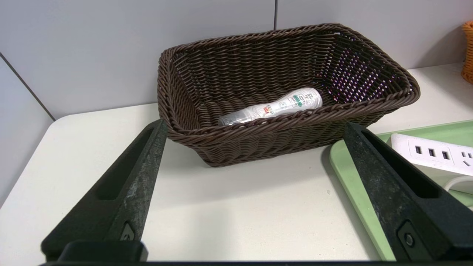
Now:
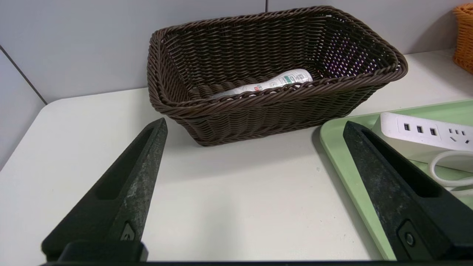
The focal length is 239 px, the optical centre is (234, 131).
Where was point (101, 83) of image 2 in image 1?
[108, 99]
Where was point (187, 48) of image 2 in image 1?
[195, 66]
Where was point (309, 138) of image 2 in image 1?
[318, 159]
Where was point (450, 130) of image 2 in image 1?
[463, 154]
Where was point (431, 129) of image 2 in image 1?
[444, 152]
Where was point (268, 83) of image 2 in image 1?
[277, 103]
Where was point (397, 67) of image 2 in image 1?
[409, 91]
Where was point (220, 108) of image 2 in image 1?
[233, 136]
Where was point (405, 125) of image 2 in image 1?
[417, 147]
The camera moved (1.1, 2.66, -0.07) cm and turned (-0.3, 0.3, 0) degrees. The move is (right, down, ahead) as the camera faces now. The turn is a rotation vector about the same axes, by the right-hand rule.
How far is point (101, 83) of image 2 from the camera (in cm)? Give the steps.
Match in image 1: (108, 99)
Lens distortion: small
With the camera's turn undone = (108, 99) rotated by (0.3, -0.3, 0) degrees = (106, 98)
Disparity in y = 98 - 83 = 15 px
Pixels from centre = 98 - 131 = -33 px
Depth = (focal length * move down - pixels from centre * move ahead) / disparity = (239 * 2.66 - (-33) * (-0.07)) / 15 = (635.74 - 2.31) / 15 = 633.43 / 15 = 42.2 cm
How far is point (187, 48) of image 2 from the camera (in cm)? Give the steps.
Match in image 1: (195, 66)
Lens distortion: small
With the camera's turn undone = (195, 66) rotated by (0.3, -0.3, 0) degrees = (194, 65)
Disparity in y = 65 - 48 = 17 px
Pixels from centre = 65 - 131 = -66 px
Depth = (focal length * move down - pixels from centre * move ahead) / disparity = (239 * 2.66 - (-66) * (-0.07)) / 17 = (635.74 - 4.62) / 17 = 631.12 / 17 = 37.1 cm
